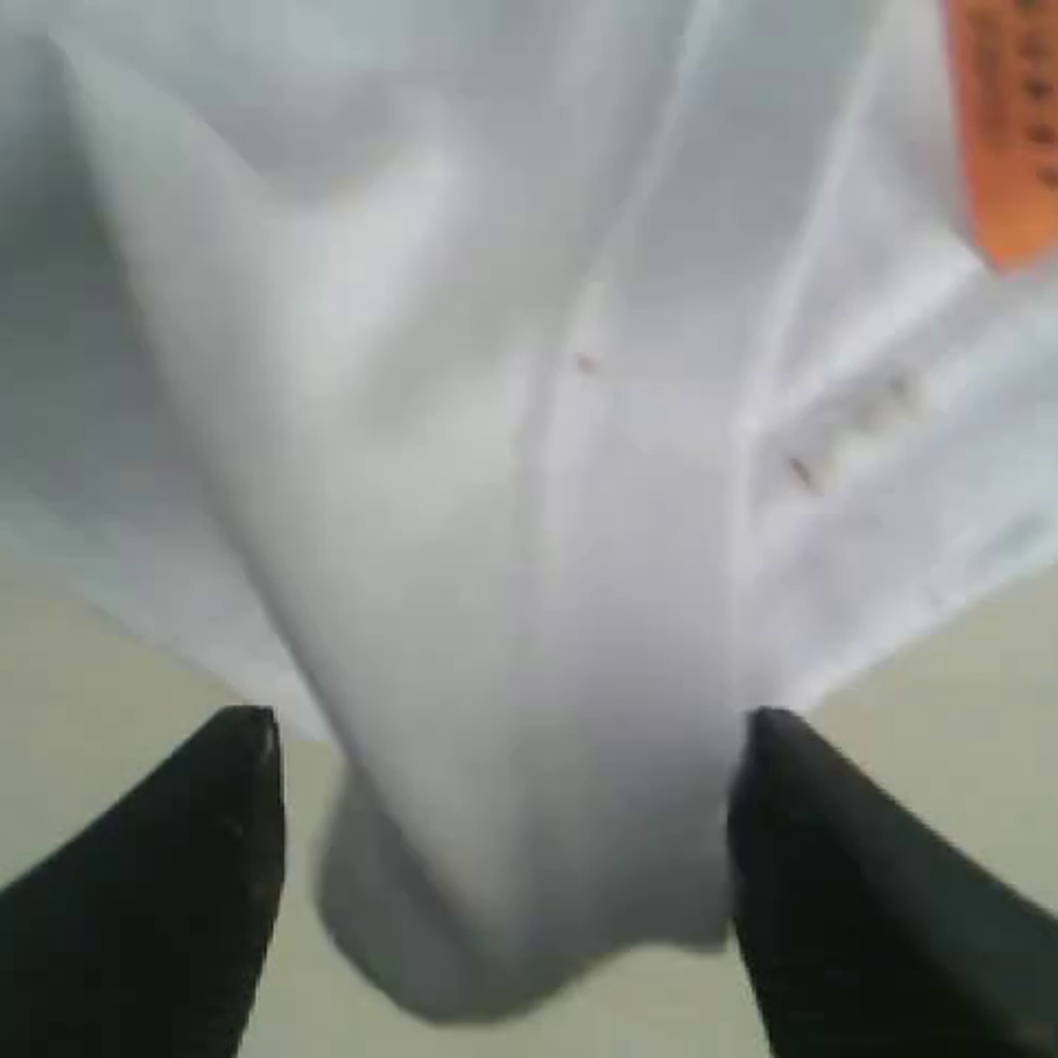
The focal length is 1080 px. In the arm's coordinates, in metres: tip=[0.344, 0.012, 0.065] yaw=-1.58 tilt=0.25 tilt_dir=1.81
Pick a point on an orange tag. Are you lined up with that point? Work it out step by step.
Orange tag: pixel (1023, 56)
Going straight down, the gripper lands at: (606, 493)
Gap right in the picture ≈ 0.052 m
Gap up in the picture ≈ 0.072 m
Picture right, in the arm's axes = (cos(yaw), sin(yaw)) = (cos(-1.58), sin(-1.58)) = (-0.009, -1.000)
Picture up, in the arm's axes = (-sin(yaw), cos(yaw)) = (1.000, -0.009)
Move = gap right × picture right + gap up × picture up = 0.052 × (-0.009, -1.000) + 0.072 × (1.000, -0.009) = (0.072, -0.053) m
New position = tip + move = (0.344, 0.012) + (0.072, -0.053) = (0.416, -0.041) m
Distance to move = √(0.072² + (-0.053)²) = 0.089 m
Lined up (within 0.02 m)? 0.089 ≥ 0.02, so no
